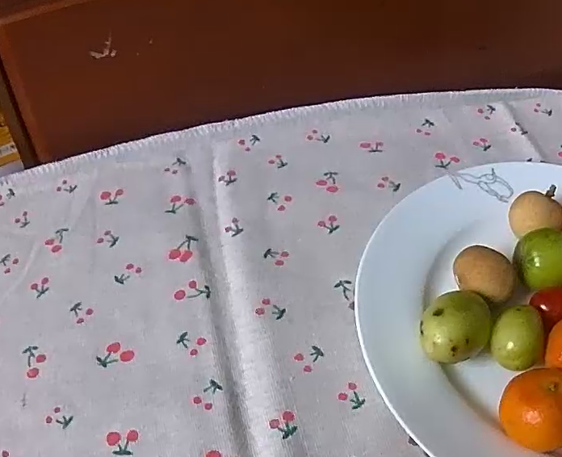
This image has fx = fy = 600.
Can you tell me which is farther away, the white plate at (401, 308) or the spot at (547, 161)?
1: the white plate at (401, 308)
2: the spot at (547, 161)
2

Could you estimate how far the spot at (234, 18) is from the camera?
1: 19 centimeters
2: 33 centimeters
2

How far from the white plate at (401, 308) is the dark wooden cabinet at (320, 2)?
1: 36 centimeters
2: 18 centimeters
2

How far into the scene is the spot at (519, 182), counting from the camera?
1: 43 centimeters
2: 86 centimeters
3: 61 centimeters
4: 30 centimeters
4

